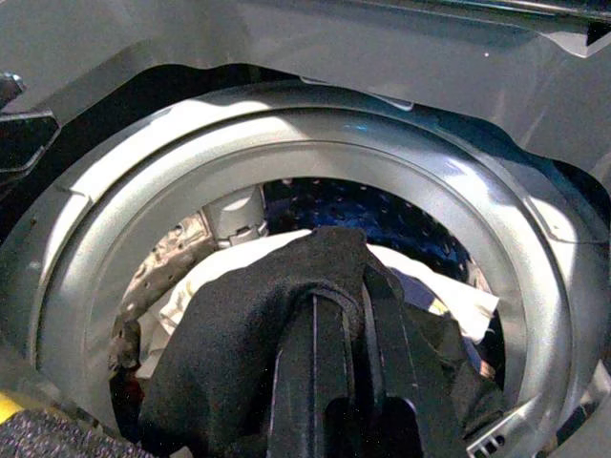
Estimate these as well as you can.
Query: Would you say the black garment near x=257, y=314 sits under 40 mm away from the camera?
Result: no
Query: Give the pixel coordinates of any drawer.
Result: I can't spot any drawer.
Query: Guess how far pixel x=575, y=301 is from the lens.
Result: 309 mm
